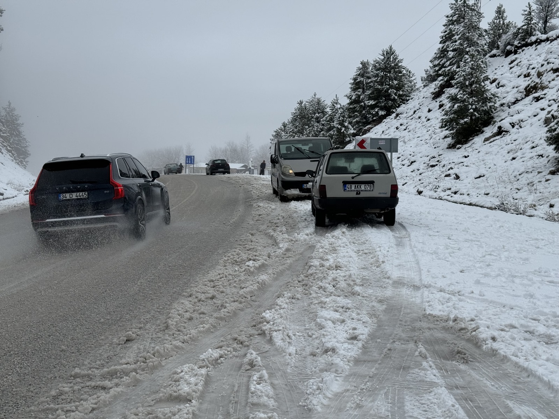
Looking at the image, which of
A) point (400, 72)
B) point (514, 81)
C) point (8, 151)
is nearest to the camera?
point (514, 81)

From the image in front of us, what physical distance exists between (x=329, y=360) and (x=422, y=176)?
18393 millimetres

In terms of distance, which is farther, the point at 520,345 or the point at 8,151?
the point at 8,151

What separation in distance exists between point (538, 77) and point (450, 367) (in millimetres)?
22428

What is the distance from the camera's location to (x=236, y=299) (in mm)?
4562

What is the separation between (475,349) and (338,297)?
152 cm

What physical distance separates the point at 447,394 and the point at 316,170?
8770mm

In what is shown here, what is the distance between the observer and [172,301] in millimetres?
4539

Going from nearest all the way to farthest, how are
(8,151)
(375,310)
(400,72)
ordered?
(375,310) < (400,72) < (8,151)

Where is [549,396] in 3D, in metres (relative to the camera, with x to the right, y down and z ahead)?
(1.64, 1.14, 2.57)

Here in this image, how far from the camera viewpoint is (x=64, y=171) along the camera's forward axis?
7.79m

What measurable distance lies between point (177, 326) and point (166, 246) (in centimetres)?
406

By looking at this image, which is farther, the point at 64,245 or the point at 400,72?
the point at 400,72

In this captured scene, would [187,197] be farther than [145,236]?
Yes

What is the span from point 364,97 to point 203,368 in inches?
1497

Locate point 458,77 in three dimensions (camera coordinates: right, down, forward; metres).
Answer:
(8.47, -6.25, 20.06)

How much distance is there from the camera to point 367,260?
616 centimetres

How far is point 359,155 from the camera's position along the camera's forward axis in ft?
30.5

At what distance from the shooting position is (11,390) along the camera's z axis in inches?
109

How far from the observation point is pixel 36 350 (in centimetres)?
341

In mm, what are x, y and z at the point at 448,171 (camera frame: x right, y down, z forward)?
(7288, -1651, 18266)

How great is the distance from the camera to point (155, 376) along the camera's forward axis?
2941 millimetres

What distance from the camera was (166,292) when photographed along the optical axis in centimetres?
492
